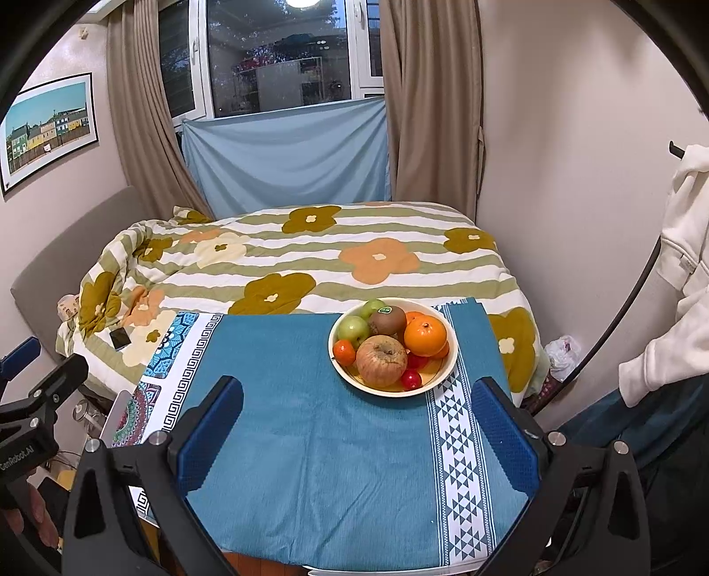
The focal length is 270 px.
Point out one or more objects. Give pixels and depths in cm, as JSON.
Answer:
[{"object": "kiwi", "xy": [388, 319], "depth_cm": 38.7}, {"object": "cream bowl", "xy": [445, 371], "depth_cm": 36.1}, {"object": "large reddish apple", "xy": [382, 360], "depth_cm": 34.5}, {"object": "small tangerine", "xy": [344, 350], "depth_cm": 37.8}, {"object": "flowered quilt", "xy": [309, 256], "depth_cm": 101.2}]

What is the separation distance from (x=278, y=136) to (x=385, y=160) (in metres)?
0.662

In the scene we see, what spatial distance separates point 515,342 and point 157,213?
6.941 ft

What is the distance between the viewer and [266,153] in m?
1.400

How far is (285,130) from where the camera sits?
132.4 centimetres

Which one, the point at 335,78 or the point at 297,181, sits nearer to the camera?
the point at 335,78

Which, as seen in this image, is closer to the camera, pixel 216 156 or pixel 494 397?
pixel 494 397

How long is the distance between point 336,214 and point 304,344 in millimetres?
929

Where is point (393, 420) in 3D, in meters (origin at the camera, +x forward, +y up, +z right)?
(0.346, -0.161, 0.052)

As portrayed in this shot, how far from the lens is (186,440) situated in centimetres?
6.3

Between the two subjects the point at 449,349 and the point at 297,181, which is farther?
the point at 297,181

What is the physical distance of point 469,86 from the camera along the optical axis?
99.6 cm

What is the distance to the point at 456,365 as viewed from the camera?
40.6 centimetres

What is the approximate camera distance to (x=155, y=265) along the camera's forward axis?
100.6 cm

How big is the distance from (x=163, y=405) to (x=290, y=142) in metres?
1.517

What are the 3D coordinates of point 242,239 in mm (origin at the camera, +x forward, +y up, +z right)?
(1161, 292, -526)

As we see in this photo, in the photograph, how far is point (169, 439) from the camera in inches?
2.42

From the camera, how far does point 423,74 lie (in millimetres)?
971
